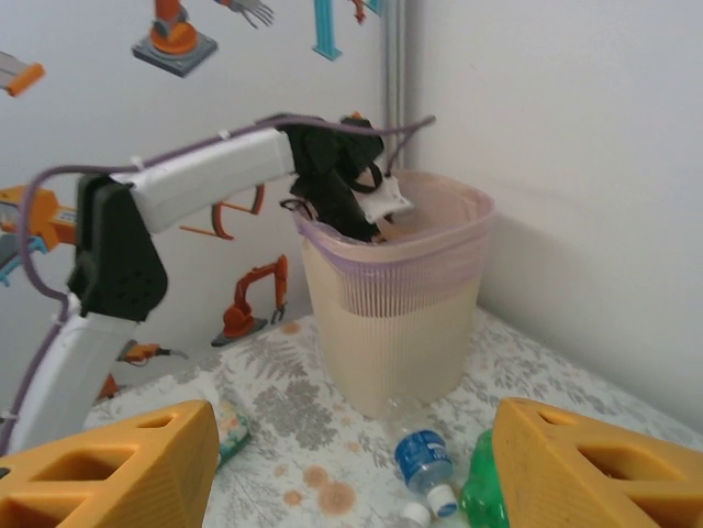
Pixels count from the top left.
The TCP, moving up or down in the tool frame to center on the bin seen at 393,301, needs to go 20.3 cm down.
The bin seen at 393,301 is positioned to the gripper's right.
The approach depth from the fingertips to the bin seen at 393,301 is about 38.3 cm.
